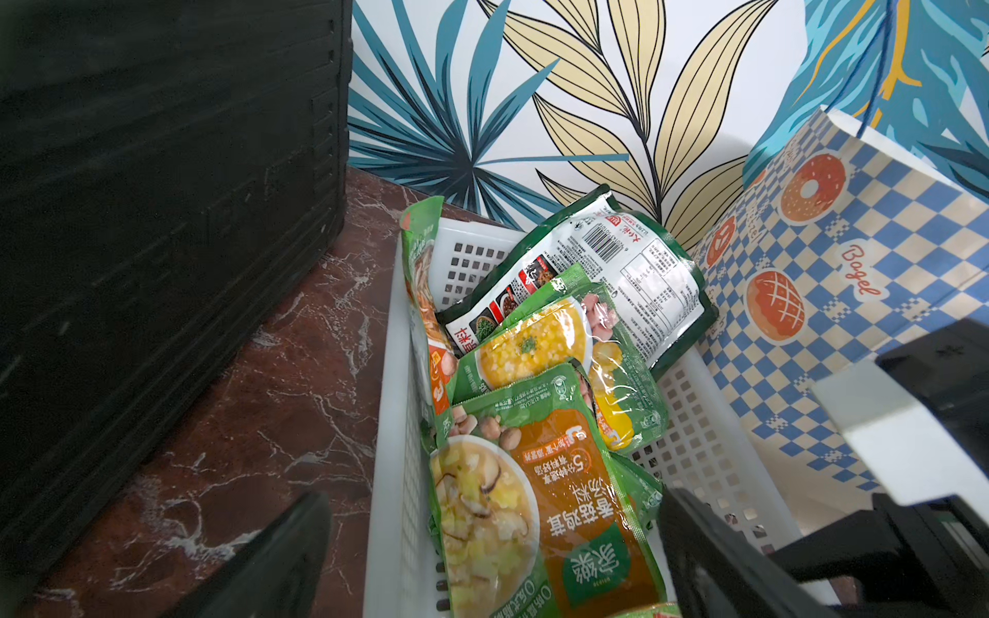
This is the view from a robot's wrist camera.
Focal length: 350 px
Input: Give me the fingertip distance to the blue-and-white checkered bag at pixel [834, 299]. Report lengths in centimeters. A rough figure will do.
Output: around 26 centimetres
